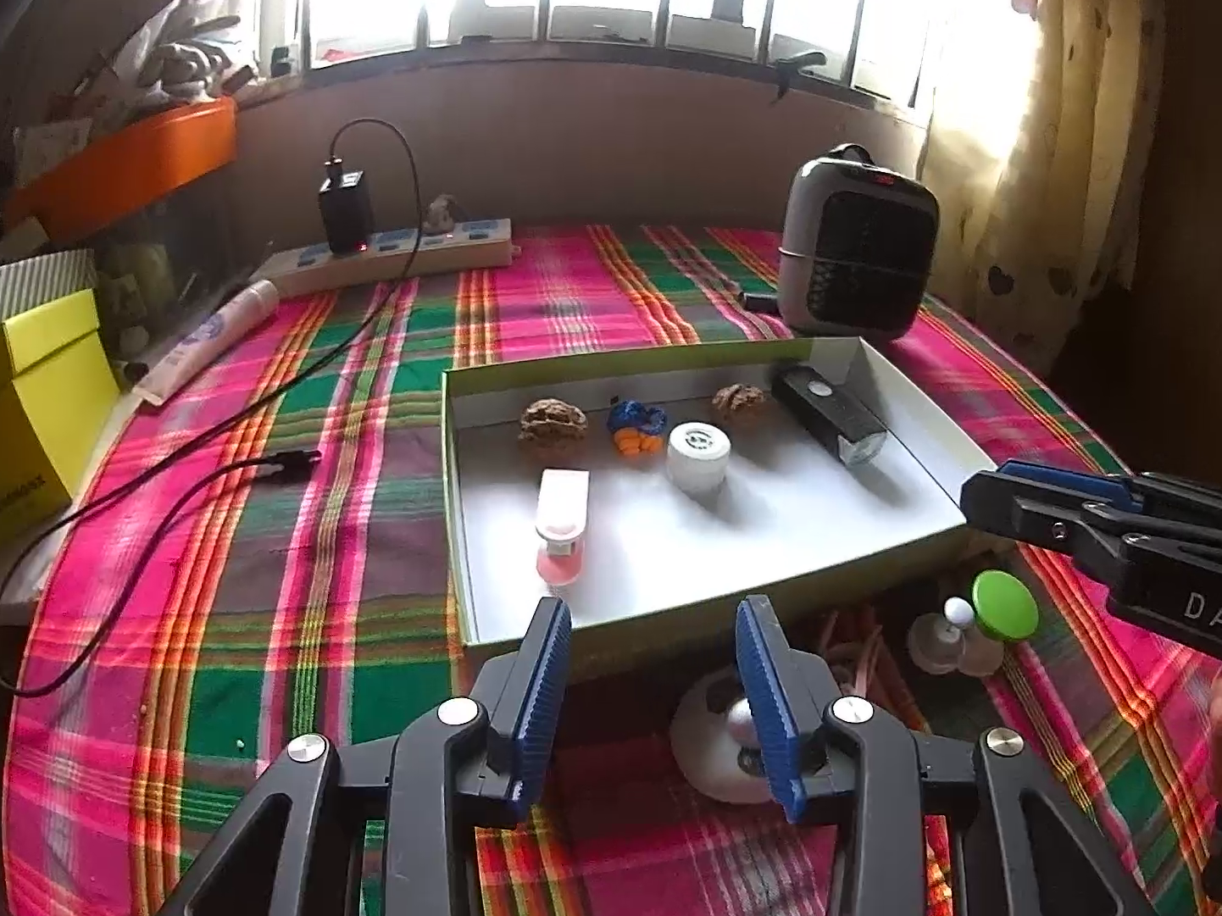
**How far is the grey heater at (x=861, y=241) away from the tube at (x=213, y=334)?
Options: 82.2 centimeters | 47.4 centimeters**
47.4 centimeters

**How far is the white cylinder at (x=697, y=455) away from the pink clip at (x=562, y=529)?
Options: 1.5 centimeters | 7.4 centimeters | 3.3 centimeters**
7.4 centimeters

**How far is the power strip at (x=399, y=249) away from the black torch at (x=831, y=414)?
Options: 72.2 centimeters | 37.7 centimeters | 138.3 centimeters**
37.7 centimeters

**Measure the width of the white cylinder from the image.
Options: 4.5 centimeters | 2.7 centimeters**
2.7 centimeters

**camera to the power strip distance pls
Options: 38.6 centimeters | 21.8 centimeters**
38.6 centimeters

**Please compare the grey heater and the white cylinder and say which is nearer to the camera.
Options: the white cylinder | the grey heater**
the white cylinder

